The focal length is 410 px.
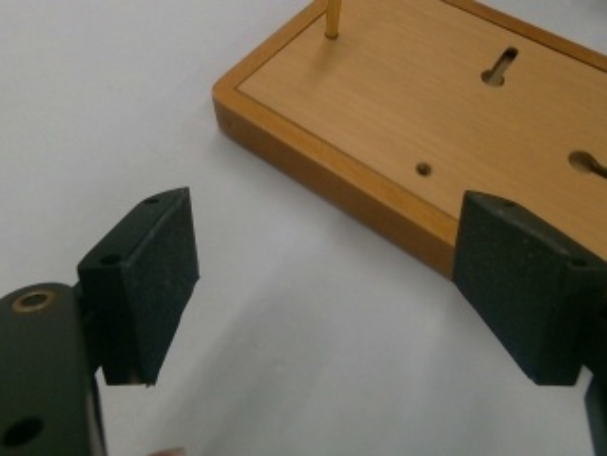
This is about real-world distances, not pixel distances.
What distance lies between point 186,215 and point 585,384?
13.3cm

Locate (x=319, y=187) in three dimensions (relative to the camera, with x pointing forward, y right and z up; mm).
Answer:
(156, 6, 15)

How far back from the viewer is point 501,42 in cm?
17.6

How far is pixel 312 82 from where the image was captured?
0.528 ft

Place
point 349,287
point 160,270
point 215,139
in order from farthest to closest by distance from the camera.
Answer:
point 215,139, point 349,287, point 160,270

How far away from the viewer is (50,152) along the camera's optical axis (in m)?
0.168

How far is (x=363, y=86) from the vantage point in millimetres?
161

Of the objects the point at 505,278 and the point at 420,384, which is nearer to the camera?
the point at 505,278

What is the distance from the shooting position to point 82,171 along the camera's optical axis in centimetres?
16.4

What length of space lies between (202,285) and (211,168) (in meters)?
0.051

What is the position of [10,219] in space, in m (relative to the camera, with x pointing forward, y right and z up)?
(0.153, -0.111, 0.003)

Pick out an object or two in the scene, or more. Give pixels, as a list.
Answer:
- thin brass-coloured pin [331,18]

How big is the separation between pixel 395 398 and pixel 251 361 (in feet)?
0.153

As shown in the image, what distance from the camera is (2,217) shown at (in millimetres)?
153

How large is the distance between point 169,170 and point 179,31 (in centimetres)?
8.5

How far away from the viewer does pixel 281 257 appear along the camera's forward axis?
15.0 cm

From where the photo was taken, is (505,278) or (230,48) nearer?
(505,278)

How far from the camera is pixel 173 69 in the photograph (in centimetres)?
19.4
